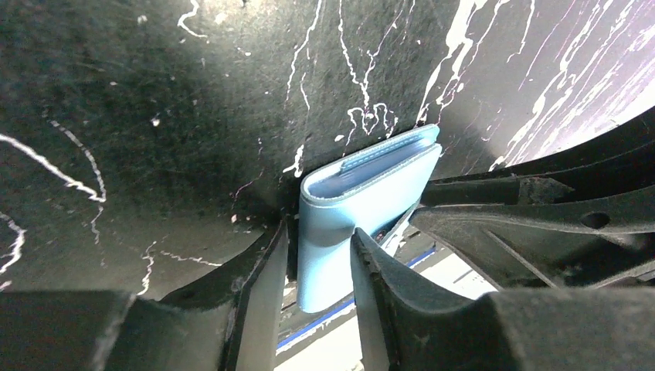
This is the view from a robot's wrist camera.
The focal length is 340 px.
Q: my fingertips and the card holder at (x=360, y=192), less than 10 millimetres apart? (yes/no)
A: No
